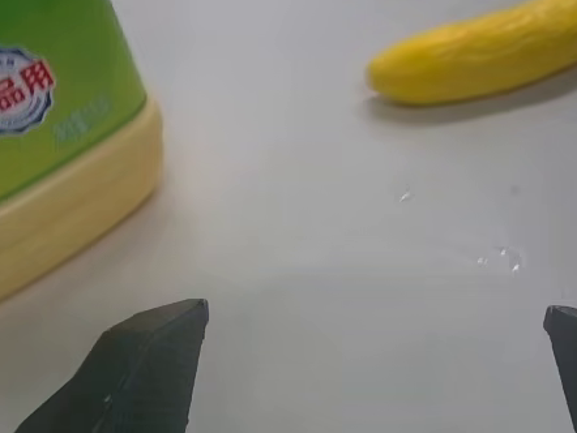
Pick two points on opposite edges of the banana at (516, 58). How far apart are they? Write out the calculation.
True size ≈ 3.2 cm
Endpoints: (498, 12), (526, 84)
Size in pixels = √((526 - 498)² + (84 - 12)²) = 77 px
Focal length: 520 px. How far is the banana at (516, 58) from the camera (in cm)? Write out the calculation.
Distance = focal length · true size / size in pixels = 520 · 3.2 / 77 = 21.6 cm
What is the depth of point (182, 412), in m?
0.085
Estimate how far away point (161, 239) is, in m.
0.200
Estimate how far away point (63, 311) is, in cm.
18.5
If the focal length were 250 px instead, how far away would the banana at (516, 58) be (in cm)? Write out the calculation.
Distance = focal length · true size / size in pixels = 250 · 3.2 / 77 = 10.4 cm
